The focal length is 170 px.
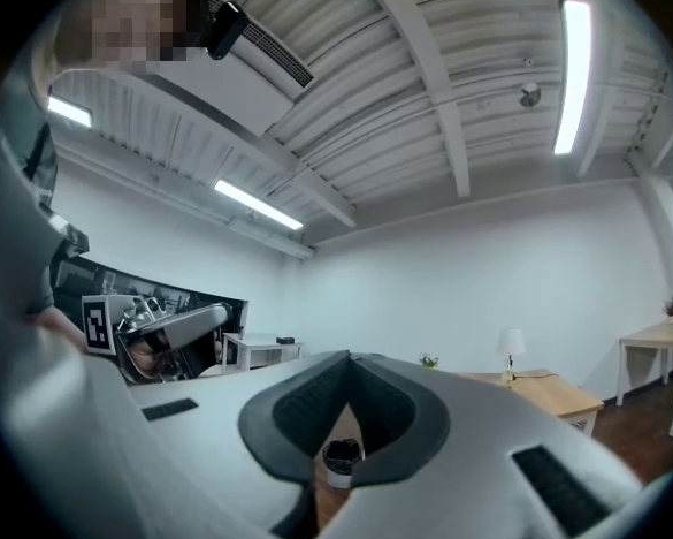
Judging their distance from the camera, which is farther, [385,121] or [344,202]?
[344,202]

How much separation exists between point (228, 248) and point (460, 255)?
10.705ft

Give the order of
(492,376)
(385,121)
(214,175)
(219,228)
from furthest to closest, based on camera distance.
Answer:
(219,228)
(214,175)
(385,121)
(492,376)

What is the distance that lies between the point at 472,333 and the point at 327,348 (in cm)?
186.1

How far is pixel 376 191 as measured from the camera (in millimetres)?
2116

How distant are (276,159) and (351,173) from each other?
32.96 inches

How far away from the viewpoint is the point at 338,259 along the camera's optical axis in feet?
8.729

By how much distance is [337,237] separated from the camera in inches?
104.67

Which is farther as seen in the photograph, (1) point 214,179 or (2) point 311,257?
(2) point 311,257

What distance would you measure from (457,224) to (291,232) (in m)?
2.757

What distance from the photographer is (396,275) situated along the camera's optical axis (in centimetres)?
201.0

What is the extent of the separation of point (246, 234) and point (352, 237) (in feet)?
5.049

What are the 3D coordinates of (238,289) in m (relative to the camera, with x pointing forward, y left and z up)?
(2.708, 1.619, -0.336)

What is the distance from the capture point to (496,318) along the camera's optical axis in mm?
1235

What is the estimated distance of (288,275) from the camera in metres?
3.176

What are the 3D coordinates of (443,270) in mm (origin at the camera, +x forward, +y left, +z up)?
(1665, -1130, -10)

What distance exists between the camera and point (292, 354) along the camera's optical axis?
280.8 centimetres

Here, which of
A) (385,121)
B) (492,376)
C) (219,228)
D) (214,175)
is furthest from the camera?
(219,228)

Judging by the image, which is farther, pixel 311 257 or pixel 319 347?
pixel 311 257

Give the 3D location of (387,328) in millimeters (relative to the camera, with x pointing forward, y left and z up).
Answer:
(1935, -585, -695)

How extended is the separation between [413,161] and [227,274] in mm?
3037

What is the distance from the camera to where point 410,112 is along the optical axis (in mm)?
1075

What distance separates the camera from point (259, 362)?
2741mm
